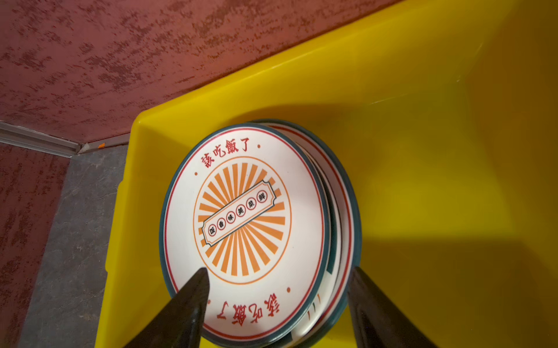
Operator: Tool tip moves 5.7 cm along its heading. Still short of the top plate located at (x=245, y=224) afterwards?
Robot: Yep
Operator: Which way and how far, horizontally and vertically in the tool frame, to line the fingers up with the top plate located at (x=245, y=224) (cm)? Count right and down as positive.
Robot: -3.0, 3.7
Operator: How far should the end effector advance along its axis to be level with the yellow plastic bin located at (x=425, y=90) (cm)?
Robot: 14.6
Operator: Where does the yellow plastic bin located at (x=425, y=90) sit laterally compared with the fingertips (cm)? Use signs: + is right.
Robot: 14.8
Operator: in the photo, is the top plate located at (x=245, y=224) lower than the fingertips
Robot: Nope
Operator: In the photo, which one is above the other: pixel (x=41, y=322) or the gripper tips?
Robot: The gripper tips
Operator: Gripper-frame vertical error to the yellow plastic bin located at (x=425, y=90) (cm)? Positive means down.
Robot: -6.8
